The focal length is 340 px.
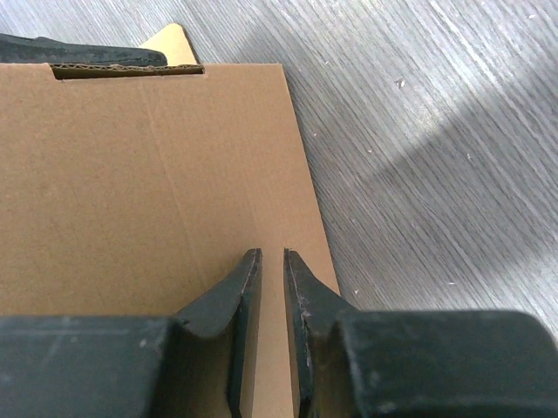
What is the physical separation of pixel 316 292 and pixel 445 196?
0.103 metres

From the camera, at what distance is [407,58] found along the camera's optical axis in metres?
0.152

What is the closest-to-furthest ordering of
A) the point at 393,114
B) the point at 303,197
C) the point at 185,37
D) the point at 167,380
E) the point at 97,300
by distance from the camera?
the point at 167,380
the point at 97,300
the point at 393,114
the point at 303,197
the point at 185,37

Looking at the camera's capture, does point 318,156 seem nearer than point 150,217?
No

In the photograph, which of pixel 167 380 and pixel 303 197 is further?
pixel 303 197

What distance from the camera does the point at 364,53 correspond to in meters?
0.162

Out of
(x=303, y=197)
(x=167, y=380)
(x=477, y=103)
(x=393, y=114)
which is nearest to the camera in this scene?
(x=167, y=380)

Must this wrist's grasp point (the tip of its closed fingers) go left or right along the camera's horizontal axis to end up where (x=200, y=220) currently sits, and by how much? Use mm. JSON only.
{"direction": "left", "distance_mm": 24}

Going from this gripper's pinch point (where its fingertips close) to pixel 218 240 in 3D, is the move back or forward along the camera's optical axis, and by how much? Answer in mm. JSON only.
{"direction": "back", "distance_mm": 20}

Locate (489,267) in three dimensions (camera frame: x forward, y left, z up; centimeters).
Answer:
(16.2, -10.3, -2.6)

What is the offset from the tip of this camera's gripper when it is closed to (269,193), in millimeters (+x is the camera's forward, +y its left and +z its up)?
(10, 0, 27)

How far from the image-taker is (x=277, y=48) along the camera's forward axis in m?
0.188

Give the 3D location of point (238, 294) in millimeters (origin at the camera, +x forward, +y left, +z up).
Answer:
(93, 10, -22)

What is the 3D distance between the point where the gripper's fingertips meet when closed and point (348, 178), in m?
0.070

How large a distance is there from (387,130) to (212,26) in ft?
0.414

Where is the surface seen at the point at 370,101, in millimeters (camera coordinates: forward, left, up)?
(168, -48, 55)

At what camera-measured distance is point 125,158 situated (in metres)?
0.103

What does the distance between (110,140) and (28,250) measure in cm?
3.7

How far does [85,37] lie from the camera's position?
0.947 ft

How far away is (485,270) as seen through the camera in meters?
0.163

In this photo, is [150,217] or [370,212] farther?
[370,212]

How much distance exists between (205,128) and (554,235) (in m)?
0.151

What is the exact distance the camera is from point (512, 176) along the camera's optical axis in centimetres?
14.4

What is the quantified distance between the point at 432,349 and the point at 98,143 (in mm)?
96

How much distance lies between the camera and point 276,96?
0.566 ft

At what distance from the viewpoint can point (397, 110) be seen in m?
0.163

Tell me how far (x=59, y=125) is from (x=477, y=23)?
0.153m
